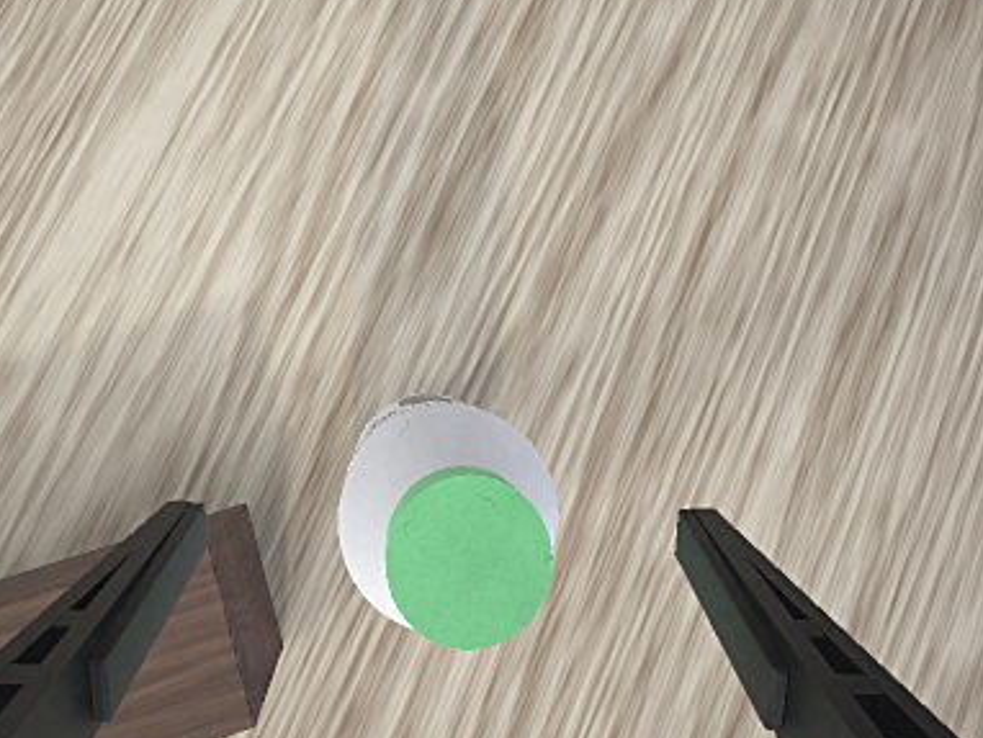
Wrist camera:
the block vertical alignment error from the tool axis, hand camera ... down: 8.9 cm
in-hand camera vertical offset from the tool axis to the surface at (x=894, y=549) ... down: 9.5 cm
gripper advance to level with the block ... 6.3 cm
the block side relative to gripper (left/right) ... left
